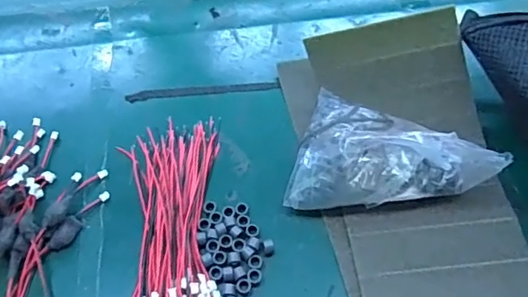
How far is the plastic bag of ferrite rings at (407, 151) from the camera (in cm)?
39.5
